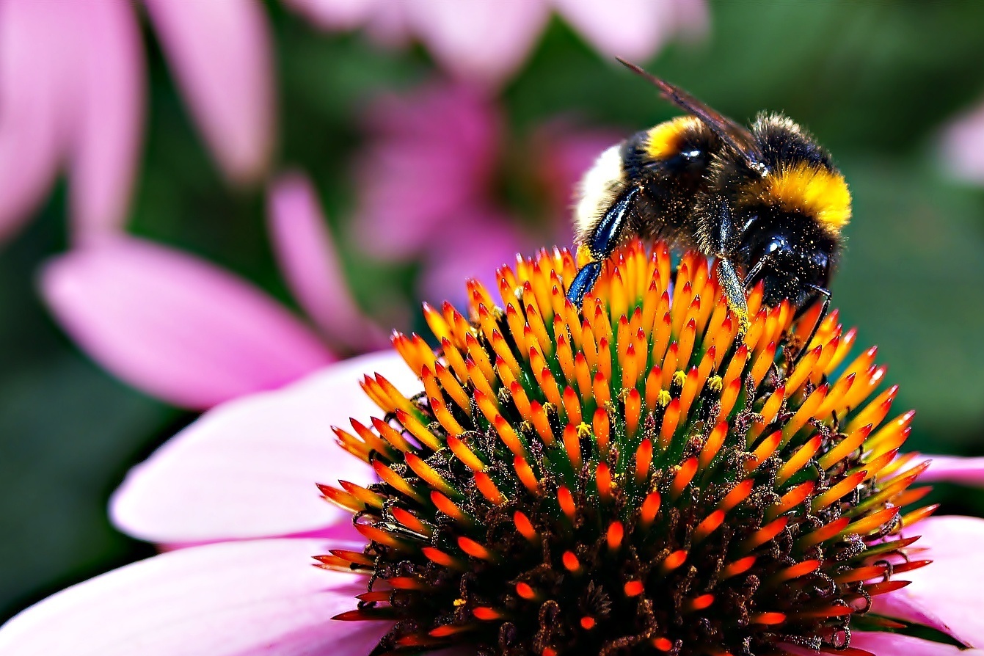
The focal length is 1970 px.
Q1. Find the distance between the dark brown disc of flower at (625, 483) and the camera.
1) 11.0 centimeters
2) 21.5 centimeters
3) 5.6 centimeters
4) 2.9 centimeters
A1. 1

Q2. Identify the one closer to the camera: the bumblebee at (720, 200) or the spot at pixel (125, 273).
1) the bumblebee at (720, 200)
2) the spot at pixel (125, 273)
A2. 1

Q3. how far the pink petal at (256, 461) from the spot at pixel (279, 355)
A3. 2.6 centimeters.

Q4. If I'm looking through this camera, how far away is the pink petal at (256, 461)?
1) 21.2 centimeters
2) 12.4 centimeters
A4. 2

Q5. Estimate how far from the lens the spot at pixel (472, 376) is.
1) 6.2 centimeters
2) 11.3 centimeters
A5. 2

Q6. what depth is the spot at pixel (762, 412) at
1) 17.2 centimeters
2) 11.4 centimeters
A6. 2

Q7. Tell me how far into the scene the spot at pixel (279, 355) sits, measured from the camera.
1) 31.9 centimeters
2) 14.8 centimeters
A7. 2

